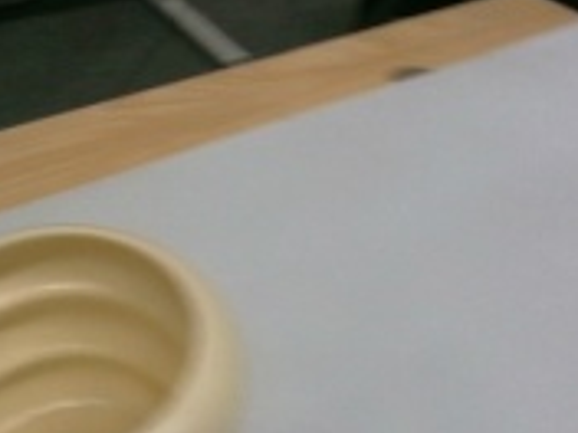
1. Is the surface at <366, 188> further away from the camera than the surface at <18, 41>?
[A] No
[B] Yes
A
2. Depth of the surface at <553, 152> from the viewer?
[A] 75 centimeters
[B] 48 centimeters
B
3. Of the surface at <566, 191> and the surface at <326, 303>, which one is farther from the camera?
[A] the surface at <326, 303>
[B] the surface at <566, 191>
B
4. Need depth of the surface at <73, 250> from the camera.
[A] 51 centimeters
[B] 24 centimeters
B
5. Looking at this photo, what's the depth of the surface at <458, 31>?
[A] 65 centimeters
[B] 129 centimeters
A
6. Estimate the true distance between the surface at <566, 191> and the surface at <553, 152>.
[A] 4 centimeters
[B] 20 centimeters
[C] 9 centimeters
A
